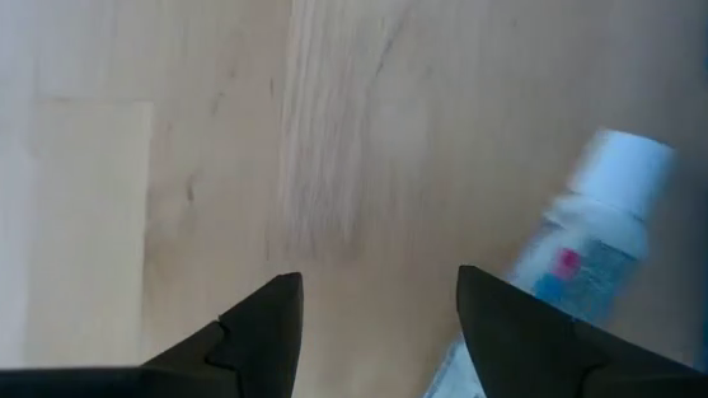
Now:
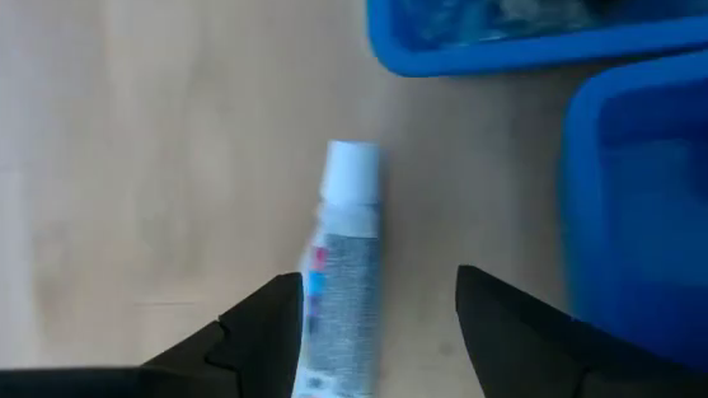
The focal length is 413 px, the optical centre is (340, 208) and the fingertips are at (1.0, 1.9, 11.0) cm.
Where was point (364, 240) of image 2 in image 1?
[622, 256]
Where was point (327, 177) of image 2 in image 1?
[587, 168]
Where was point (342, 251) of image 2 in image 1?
[593, 261]
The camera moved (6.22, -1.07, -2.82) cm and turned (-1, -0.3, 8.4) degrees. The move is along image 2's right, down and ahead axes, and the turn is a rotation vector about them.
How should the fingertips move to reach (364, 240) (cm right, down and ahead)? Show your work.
In image 1: (622, 256)
Lens distortion: small
With the camera's turn undone = (622, 256) rotated by (1, 0.3, -8.4) degrees = (628, 207)
Parallax in x = 628 - 364 = 264 px
Pixels from centre = 628 - 340 = 288 px
Depth = (focal length * move right - pixels from centre * move ahead) / parallax = (413 * 6.22 - 288 * (-2.82)) / 264 = (2568.86 - (-812.16)) / 264 = 3381.02 / 264 = 12.8 cm
Right of the camera = (x - centre x) * depth / focal length = (364 - 340) * 12.8 / 413 = 0.7 cm
Down from the camera = (y - centre y) * depth / focal length = (240 - 208) * 12.8 / 413 = 1.0 cm
Offset = (right, down, depth) - fingertips = (0.7, 1.0, 12.8) - (1.0, 1.9, 11.0) = (-0.3, -0.9, 1.8) cm
Between the fingers? no
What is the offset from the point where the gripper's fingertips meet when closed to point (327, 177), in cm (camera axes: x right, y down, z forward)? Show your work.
In image 1: (587, 168)
Lens distortion: small
With the camera's turn undone = (587, 168) rotated by (1, 0.3, -8.4) degrees = (582, 125)
Parallax in x = 582 - 327 = 255 px
Pixels from centre = 582 - 340 = 242 px
Depth = (focal length * move right - pixels from centre * move ahead) / parallax = (413 * 6.22 - 242 * (-2.82)) / 255 = (2568.86 - (-682.44)) / 255 = 3251.3 / 255 = 12.8 cm
Right of the camera = (x - centre x) * depth / focal length = (327 - 340) * 12.8 / 413 = -0.4 cm
Down from the camera = (y - centre y) * depth / focal length = (177 - 208) * 12.8 / 413 = -1.0 cm
Offset = (right, down, depth) - fingertips = (-0.4, -1.0, 12.8) - (1.0, 1.9, 11.0) = (-1.4, -2.9, 1.8) cm
Between the fingers? no
